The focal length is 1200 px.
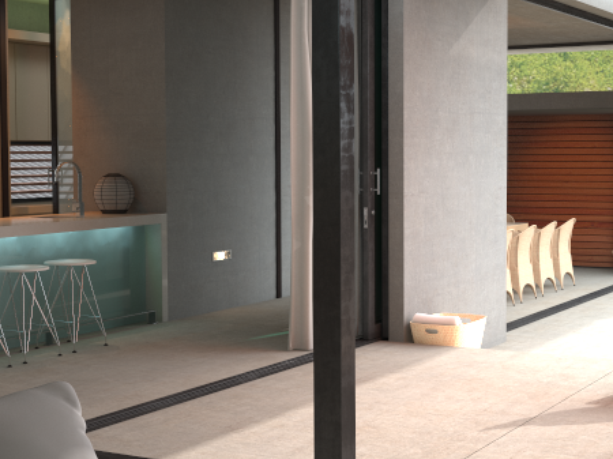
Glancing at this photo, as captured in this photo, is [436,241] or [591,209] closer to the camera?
[436,241]

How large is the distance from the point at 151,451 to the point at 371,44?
13.5ft

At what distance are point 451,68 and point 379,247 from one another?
164cm

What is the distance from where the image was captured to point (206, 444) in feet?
19.2

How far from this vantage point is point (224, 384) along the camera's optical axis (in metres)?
7.26

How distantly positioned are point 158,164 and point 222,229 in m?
1.03

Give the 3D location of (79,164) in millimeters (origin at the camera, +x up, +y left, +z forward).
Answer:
(568, 1969, 10409)

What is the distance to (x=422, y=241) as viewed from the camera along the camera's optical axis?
30.3 ft

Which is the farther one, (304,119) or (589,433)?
(304,119)

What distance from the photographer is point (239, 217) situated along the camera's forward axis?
10951mm

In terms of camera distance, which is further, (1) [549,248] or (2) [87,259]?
(1) [549,248]

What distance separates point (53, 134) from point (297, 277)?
3820 millimetres

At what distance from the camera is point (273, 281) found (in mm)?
11508

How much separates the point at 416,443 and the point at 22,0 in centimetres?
786

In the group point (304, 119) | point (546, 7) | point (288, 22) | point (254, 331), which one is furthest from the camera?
point (546, 7)

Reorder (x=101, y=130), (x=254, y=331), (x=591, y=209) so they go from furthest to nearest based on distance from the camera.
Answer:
1. (x=591, y=209)
2. (x=101, y=130)
3. (x=254, y=331)

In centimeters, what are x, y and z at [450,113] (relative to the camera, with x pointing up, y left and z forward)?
(93, -115, 964)

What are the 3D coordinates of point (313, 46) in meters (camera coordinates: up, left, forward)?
(0.71, -0.03, 4.65)

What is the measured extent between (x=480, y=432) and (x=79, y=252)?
4.21m

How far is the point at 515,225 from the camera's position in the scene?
1523 centimetres

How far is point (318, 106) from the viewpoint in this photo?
4.66 m

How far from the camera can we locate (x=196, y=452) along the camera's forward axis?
5699mm

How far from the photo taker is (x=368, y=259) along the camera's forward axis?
8.89m
